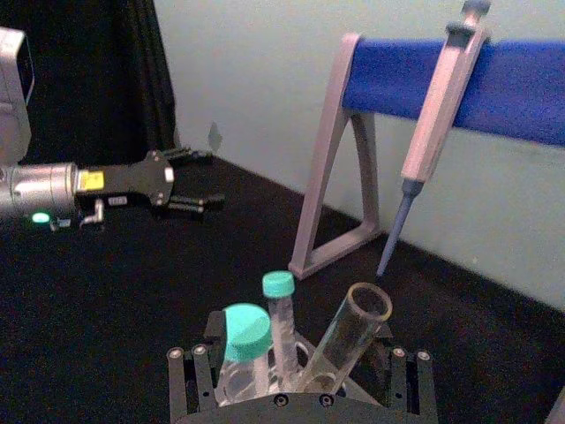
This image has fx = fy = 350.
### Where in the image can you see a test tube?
(364,305)

